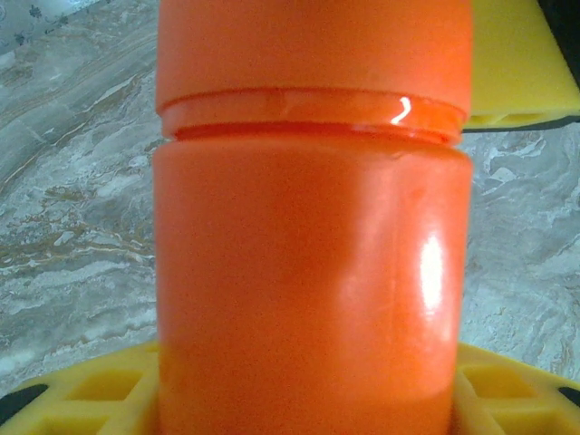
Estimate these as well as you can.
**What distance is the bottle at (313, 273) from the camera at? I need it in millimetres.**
About 49 mm.

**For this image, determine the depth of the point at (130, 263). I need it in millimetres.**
Looks like 294 mm.

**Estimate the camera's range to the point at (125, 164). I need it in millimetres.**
Somewhere near 333 mm.

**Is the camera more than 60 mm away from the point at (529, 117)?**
Yes

